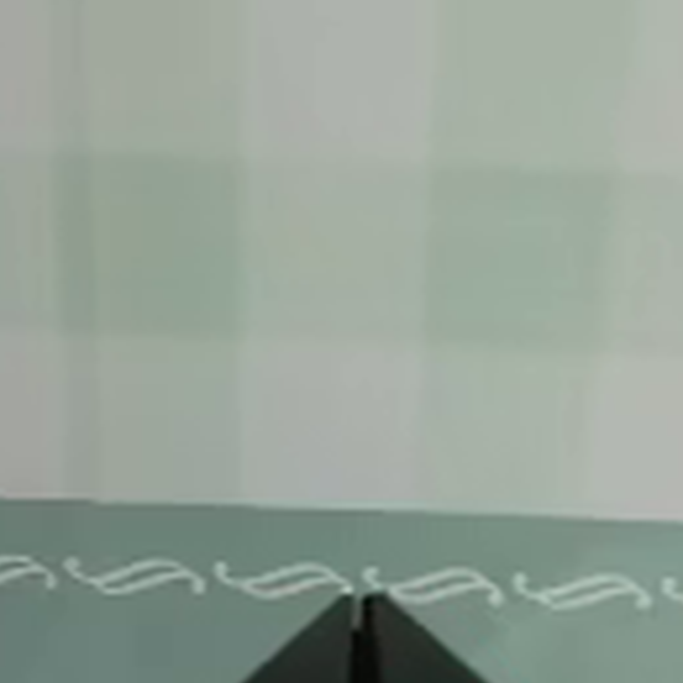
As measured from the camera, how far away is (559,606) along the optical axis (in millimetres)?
304

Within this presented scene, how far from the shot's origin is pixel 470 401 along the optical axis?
0.289 meters

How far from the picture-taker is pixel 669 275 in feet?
0.920

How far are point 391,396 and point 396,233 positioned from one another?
0.130 ft

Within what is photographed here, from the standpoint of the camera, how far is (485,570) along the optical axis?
30.1 cm

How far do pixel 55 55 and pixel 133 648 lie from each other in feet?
0.485

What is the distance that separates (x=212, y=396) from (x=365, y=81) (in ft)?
0.268

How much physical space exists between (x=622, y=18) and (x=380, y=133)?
57 mm

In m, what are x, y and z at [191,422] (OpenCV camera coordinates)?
(-0.036, 0.020, 0.290)

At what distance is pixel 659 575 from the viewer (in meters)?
0.302

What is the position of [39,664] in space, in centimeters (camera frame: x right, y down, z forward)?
(-7.8, 8.4, 30.9)

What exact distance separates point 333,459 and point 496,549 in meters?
0.047

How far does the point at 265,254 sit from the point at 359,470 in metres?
0.058

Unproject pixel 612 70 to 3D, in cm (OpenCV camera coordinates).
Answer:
(5.9, -5.9, 26.6)

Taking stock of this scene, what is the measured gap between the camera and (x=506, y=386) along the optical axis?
28.8 cm

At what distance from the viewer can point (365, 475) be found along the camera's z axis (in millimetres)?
294

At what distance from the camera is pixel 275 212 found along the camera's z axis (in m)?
0.276

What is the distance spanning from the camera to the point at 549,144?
271 mm
